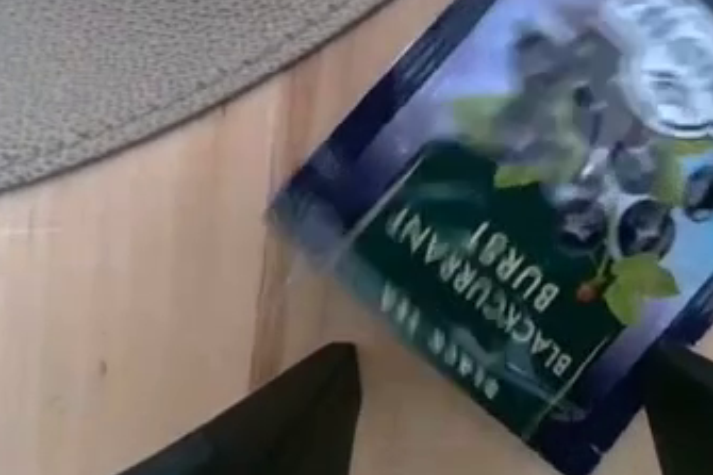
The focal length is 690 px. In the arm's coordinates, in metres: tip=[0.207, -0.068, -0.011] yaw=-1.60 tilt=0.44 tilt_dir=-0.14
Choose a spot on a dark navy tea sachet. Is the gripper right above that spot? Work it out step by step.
Dark navy tea sachet: at (575, 218)
Spot straight below the gripper: (505, 377)
Offset right in the image ≈ 0.009 m
Offset up in the image ≈ 0.024 m
Image right, in the arm's axes = (cos(yaw), sin(yaw)) = (cos(-1.60), sin(-1.60)) = (-0.029, -1.000)
Image up, in the arm's axes = (-sin(yaw), cos(yaw)) = (1.000, -0.029)
Move = offset right × image right + offset up × image up = 0.009 × (-0.029, -1.000) + 0.024 × (1.000, -0.029) = (0.024, -0.010) m
Goal = tip + move = (0.207, -0.068) + (0.024, -0.010) = (0.231, -0.078) m
Distance to move = √(0.024² + (-0.010)²) = 0.026 m
Lined up (within 0.02 m)? 0.026 ≥ 0.02, so no
